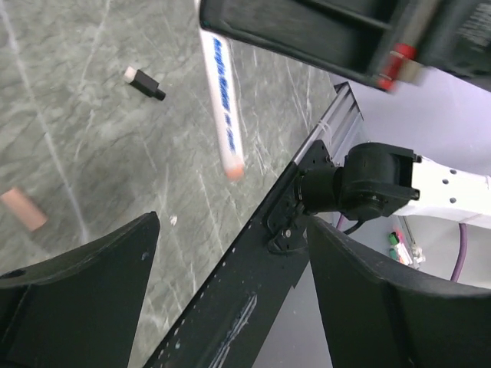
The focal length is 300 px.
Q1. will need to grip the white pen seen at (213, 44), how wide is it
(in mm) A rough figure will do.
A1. 12 millimetres

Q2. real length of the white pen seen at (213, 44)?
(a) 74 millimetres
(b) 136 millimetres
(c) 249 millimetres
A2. a

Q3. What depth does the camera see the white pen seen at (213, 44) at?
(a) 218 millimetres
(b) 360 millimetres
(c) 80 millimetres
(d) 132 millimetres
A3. d

